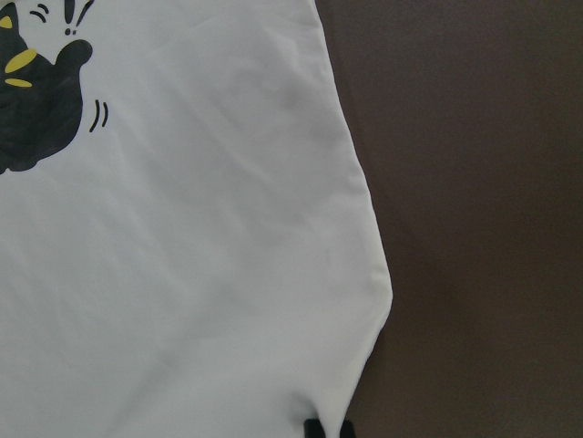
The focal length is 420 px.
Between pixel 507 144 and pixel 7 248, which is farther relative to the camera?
pixel 7 248

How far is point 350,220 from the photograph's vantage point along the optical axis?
237 mm

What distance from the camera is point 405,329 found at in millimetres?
231

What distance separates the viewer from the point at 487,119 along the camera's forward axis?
228 mm

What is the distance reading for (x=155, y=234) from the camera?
264mm

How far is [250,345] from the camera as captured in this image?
0.778 feet

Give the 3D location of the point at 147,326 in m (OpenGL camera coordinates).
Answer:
(-0.089, -0.066, -0.257)

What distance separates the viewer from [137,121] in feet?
0.88

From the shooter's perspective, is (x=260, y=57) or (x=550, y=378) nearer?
(x=550, y=378)

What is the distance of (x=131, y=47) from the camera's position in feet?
0.89

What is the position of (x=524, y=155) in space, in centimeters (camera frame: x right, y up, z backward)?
(12.3, 3.3, -22.3)

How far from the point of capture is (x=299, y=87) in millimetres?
249

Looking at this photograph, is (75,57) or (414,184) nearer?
(414,184)

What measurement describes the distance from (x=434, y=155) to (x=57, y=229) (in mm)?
242

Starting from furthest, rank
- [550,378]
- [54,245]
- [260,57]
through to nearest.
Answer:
[54,245], [260,57], [550,378]

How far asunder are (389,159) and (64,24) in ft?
0.77

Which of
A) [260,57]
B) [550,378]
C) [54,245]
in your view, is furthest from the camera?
[54,245]

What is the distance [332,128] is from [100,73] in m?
0.16

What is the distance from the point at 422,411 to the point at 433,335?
0.04 m

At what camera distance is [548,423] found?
21.4 centimetres

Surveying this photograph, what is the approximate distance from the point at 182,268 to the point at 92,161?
0.309ft

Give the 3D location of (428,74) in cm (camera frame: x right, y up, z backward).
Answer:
(7.6, 8.0, -23.6)

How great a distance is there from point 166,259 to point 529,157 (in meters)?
0.21
